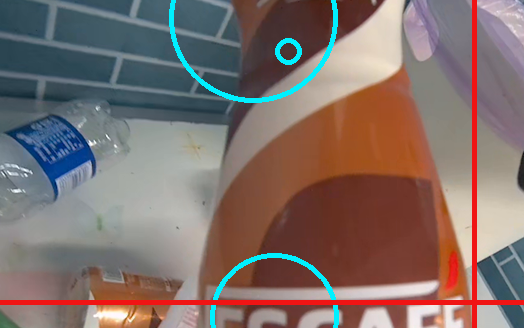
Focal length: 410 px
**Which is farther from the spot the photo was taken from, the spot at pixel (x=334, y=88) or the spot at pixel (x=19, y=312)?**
the spot at pixel (x=19, y=312)

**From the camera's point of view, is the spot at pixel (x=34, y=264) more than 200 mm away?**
yes

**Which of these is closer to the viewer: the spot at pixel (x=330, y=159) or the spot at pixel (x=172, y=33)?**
the spot at pixel (x=330, y=159)

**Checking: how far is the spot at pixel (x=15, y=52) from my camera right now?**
439 mm

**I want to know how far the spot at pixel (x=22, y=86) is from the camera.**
468 mm

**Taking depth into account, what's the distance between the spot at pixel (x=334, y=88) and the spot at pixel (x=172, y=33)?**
437 mm

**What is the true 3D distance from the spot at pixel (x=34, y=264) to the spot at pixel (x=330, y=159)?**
358 mm

